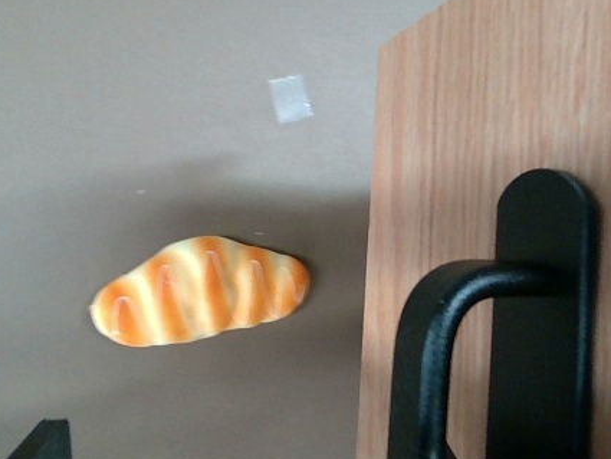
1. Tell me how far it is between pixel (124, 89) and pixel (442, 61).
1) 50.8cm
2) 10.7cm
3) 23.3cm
3) 23.3cm
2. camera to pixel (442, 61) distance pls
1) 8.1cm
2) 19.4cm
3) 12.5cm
2) 19.4cm
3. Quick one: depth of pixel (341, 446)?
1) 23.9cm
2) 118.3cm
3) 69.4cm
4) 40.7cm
4) 40.7cm
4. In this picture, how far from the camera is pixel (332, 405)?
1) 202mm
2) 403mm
2) 403mm
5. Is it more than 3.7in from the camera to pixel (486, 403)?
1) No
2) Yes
2) Yes
